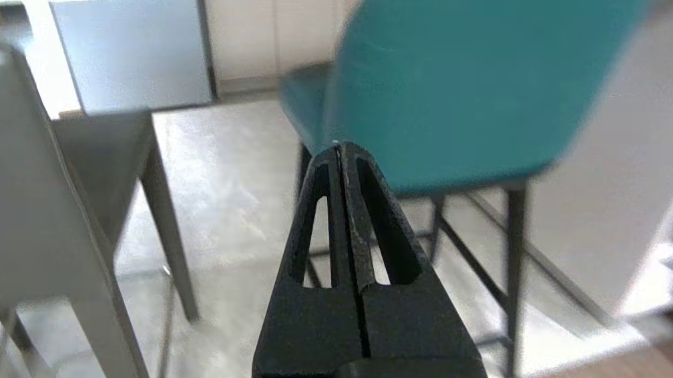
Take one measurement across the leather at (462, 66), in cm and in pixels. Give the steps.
Physical size ~ 49.7 cm
Opposite edges: (281, 95), (625, 42)
Size in the image = sqrt((625 - 281)**2 + (95 - 42)**2) = 348 px
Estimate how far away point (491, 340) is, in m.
0.86
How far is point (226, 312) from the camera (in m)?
1.09
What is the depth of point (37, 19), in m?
1.81
